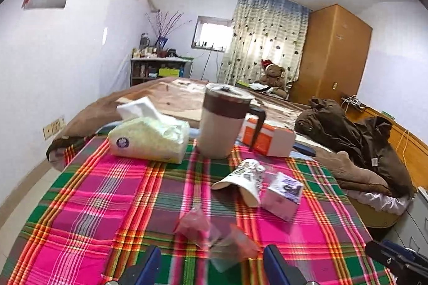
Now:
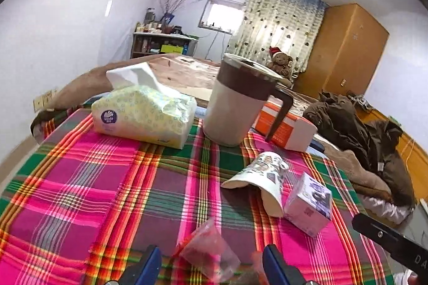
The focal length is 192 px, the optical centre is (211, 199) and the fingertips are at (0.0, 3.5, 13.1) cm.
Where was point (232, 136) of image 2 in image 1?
[220, 150]
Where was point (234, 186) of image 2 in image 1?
[220, 187]
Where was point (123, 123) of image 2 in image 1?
[134, 147]
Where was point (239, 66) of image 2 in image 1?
[217, 95]
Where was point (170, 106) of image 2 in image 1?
[168, 131]
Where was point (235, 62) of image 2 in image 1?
[214, 92]
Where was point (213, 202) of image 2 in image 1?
[205, 199]
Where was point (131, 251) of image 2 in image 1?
[145, 232]
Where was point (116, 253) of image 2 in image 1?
[135, 234]
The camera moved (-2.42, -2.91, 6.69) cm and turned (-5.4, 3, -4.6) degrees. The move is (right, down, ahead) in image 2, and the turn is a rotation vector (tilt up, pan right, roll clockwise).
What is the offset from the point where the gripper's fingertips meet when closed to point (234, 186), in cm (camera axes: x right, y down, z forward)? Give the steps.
Same point in image 1: (220, 187)
Lens distortion: small
Corrected for the turn = (220, 187) rotated by (5.4, -3, 4.6) degrees = (212, 169)
Disparity in x = 212 - 234 = -22 px
Pixels from centre = 212 - 211 = 1 px
Depth = (focal length * move right - pixels from centre * move ahead) / disparity = (192 * (-2.42) - 1 * 6.69) / (-22) = (-464.64 - 6.69) / (-22) = -471.33 / (-22) = 21.4 cm
Right of the camera = (x - centre x) * depth / focal length = (234 - 211) * 21.4 / 192 = 2.6 cm
Down from the camera = (y - centre y) * depth / focal length = (186 - 199) * 21.4 / 192 = -1.4 cm
From the fingertips = (right, down, depth) - fingertips = (2.6, -1.4, 21.4) - (0.0, 3.5, 13.1) = (2.6, -4.9, 8.3) cm
If I closed now, would that point be between the fingertips? no
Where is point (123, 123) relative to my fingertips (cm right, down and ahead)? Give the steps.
Same point in image 1: (134, 147)
Lens distortion: too large to triangulate
Depth by eye ~ 20.6 cm
Right of the camera ~ -10.9 cm
Down from the camera ~ -9.5 cm
From the fingertips = (right, down, depth) - fingertips = (-10.9, -9.5, 20.6) - (0.0, 3.5, 13.1) = (-10.9, -13.0, 7.5) cm
If I closed now, would that point be between the fingertips? no
